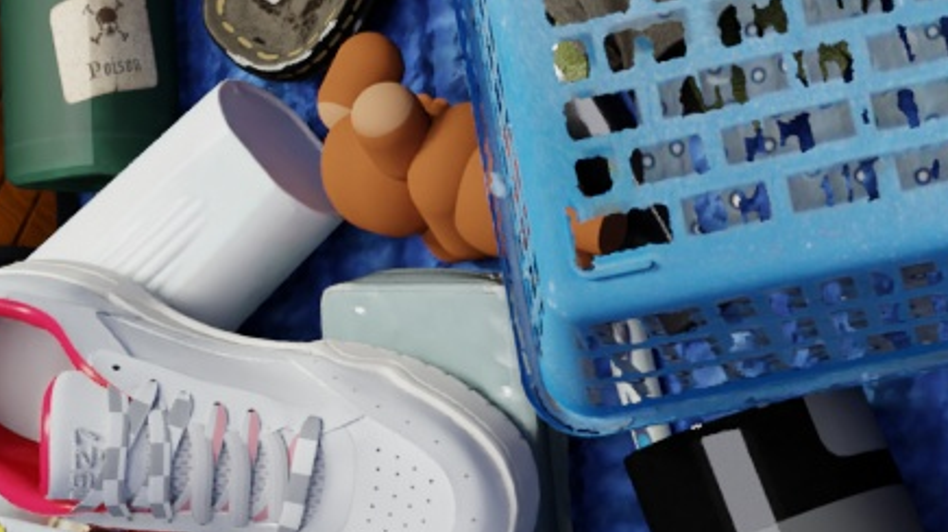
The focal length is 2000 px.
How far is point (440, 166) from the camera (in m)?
0.690
